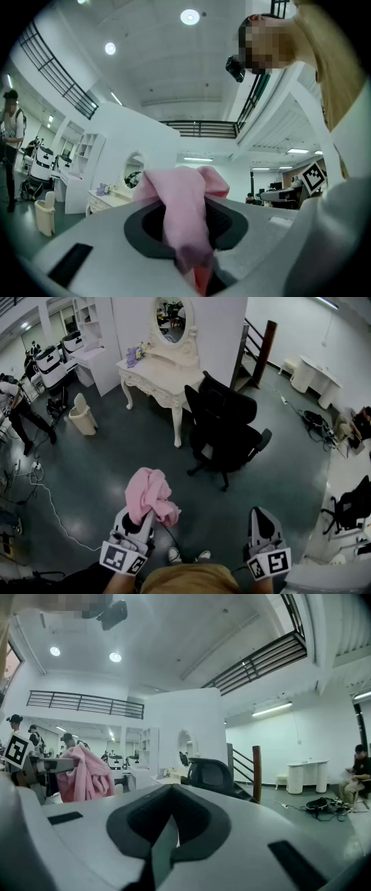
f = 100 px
The railed mezzanine at (86, 703) has a depth from the camera of 3.47 meters.
The railed mezzanine at (86, 703) and point (124, 661) are 3.15 meters apart.
Compared with point (153, 737), point (140, 729) is farther from the lens by 1.99 meters.
